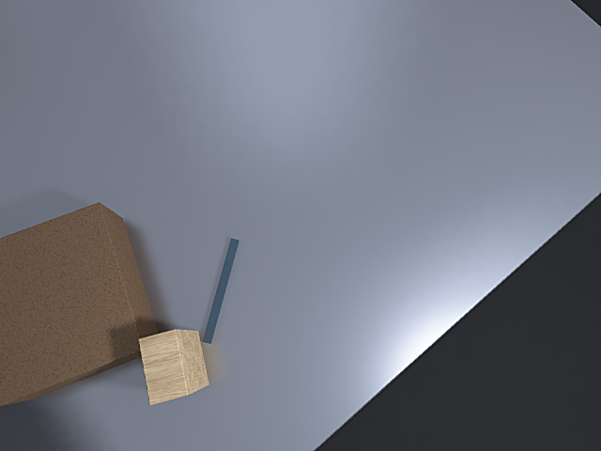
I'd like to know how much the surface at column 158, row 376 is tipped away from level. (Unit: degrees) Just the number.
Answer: 0
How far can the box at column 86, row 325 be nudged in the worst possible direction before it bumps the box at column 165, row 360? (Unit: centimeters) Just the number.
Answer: 1.0
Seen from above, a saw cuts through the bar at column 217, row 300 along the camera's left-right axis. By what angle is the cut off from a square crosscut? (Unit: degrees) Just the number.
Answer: 13
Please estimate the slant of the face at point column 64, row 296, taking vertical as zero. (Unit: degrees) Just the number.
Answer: 90
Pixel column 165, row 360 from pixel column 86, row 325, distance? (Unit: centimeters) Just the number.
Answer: 14.1
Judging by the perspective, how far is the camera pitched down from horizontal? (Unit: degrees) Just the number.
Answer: 76
